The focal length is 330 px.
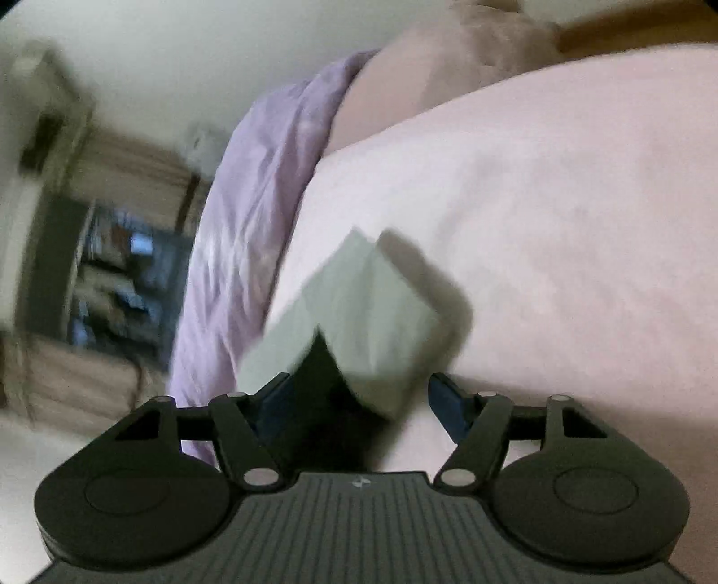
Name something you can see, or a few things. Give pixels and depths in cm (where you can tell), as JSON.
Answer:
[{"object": "pink sheet", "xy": [560, 224], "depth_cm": 10.2}, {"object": "shirt", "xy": [354, 306]}]

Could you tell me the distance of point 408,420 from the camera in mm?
146

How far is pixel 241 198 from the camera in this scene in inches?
21.68

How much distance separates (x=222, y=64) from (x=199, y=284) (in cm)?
132.5

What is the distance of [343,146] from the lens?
13.57 inches

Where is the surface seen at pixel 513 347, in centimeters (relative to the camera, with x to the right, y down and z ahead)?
(5.3, 1.6, 10.9)

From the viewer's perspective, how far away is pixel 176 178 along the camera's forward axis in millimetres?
2057

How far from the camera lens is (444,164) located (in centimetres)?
17.2

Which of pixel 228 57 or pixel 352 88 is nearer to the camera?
pixel 352 88

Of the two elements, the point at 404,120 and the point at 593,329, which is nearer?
the point at 593,329

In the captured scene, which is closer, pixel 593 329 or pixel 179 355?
pixel 593 329

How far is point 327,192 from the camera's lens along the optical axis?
0.332 meters

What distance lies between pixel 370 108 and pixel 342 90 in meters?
0.129

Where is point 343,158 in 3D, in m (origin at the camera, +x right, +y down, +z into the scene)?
(-0.020, -0.148, 0.325)

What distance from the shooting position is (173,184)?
2.059 meters

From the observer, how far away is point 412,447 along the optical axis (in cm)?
13.8

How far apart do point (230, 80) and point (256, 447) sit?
1845 millimetres

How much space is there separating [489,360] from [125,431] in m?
0.120
